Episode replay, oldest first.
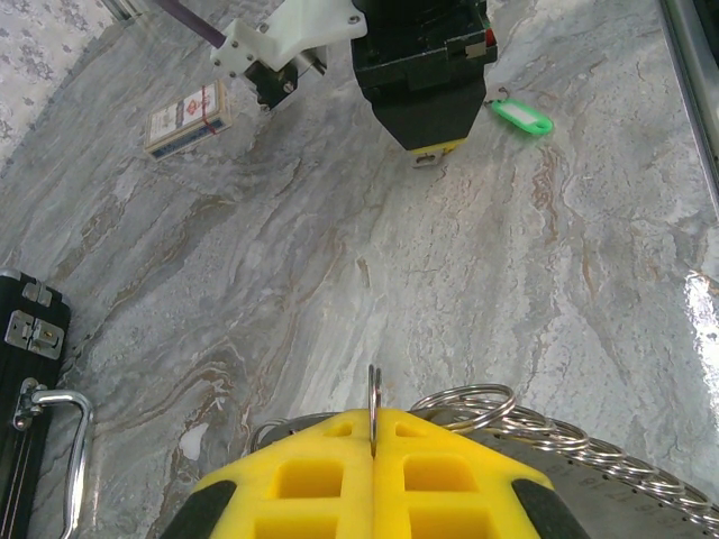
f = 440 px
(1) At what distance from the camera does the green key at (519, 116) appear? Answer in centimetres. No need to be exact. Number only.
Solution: 30
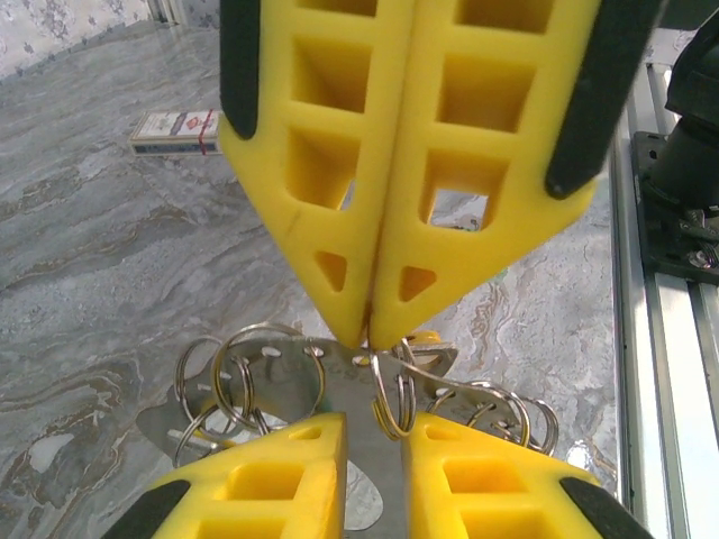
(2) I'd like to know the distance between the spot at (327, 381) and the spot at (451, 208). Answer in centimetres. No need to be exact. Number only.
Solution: 30
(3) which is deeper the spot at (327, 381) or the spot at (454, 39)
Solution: spot at (327, 381)
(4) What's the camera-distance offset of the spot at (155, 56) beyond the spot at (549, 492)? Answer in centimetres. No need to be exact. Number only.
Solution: 54
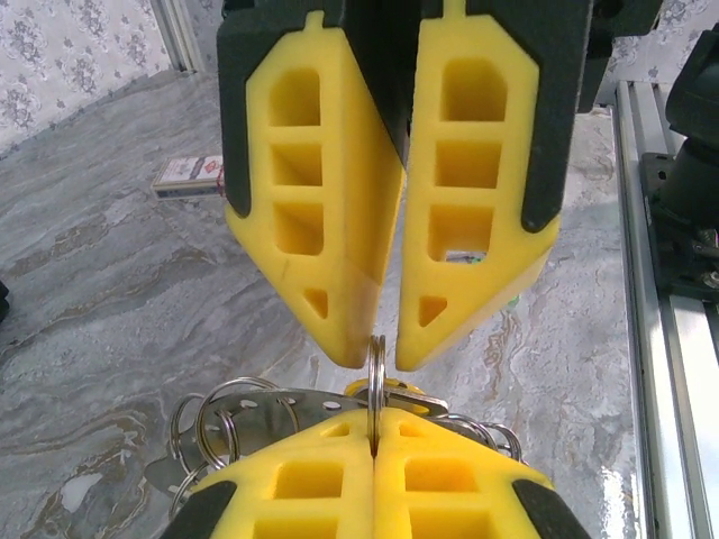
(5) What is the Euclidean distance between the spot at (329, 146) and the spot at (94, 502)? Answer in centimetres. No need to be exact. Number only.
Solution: 26
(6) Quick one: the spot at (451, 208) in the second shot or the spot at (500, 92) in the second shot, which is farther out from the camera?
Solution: spot at (451, 208) in the second shot
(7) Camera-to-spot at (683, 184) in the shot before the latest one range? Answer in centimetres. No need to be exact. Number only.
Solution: 35
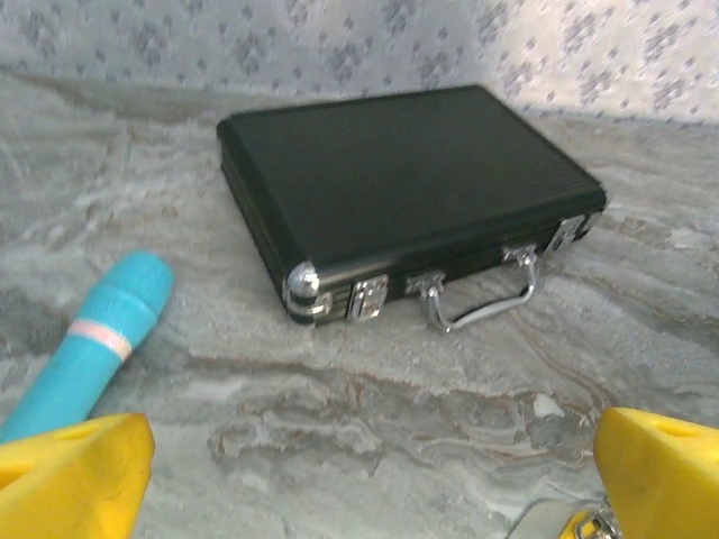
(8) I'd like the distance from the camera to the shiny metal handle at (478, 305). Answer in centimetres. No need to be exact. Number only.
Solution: 36
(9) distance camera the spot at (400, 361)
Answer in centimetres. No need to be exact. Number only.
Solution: 32
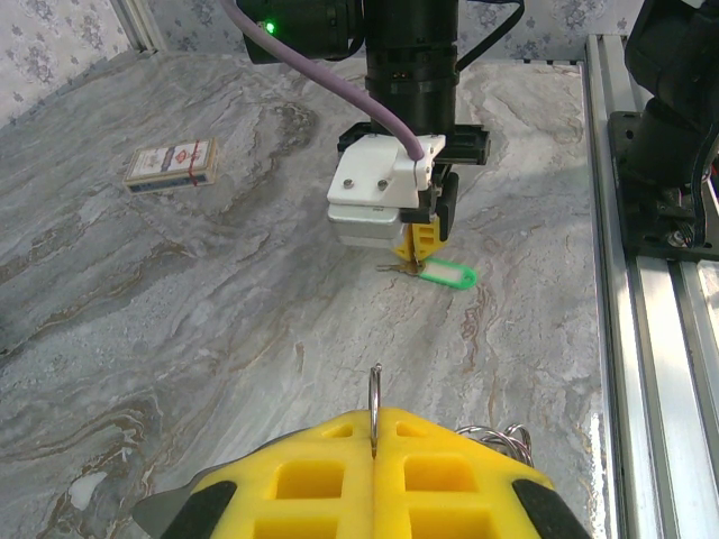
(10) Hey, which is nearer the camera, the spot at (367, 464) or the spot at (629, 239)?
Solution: spot at (367, 464)
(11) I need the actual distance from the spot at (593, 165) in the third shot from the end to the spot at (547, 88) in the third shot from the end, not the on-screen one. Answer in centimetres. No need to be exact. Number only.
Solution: 45
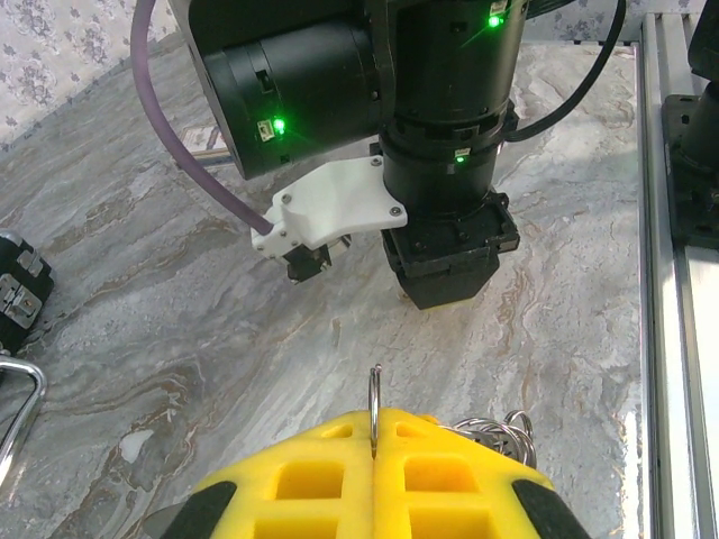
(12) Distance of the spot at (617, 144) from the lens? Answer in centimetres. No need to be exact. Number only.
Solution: 41
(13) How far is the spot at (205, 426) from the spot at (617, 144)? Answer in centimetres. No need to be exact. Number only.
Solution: 42
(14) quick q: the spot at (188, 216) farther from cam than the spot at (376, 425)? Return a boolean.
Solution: true
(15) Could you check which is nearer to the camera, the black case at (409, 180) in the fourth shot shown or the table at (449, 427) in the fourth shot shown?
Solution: table
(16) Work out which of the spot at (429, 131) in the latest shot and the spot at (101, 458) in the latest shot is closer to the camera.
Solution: spot at (429, 131) in the latest shot
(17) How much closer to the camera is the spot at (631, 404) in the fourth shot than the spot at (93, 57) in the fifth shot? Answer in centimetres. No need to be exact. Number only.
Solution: 39
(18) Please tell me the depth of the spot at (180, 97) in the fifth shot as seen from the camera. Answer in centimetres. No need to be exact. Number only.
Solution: 59
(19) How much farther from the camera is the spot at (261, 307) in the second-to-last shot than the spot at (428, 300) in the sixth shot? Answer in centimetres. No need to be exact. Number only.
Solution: 7
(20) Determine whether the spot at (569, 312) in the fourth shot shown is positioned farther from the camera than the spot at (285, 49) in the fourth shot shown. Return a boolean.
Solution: false
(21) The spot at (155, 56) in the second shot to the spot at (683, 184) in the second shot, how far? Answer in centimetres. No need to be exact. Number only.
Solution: 64
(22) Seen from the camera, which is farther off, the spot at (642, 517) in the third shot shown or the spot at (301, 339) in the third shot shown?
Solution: spot at (301, 339) in the third shot shown
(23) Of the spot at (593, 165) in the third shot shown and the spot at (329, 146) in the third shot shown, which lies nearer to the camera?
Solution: spot at (329, 146) in the third shot shown
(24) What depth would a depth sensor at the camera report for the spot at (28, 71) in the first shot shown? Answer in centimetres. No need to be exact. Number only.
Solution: 60
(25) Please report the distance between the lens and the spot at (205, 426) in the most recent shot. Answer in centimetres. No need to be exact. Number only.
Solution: 28
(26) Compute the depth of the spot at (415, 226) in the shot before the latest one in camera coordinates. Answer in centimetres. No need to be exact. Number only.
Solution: 31
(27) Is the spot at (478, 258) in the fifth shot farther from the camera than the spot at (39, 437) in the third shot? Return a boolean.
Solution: true
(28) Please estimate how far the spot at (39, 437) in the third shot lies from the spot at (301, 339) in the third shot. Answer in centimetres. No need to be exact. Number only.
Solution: 17
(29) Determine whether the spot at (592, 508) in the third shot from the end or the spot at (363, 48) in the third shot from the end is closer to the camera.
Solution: spot at (592, 508) in the third shot from the end
